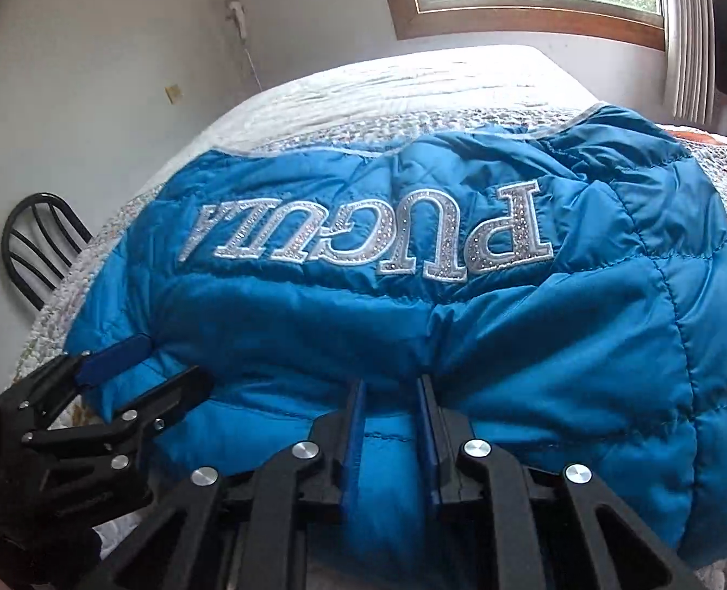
Estimate depth: pixel column 588, row 55. In inches, please. -> 41.5
From where this photo was taken, how far away is pixel column 131, row 173, in inches? -> 44.0
Depth of pixel column 317, row 492 from the viewer, in inches? -> 2.6
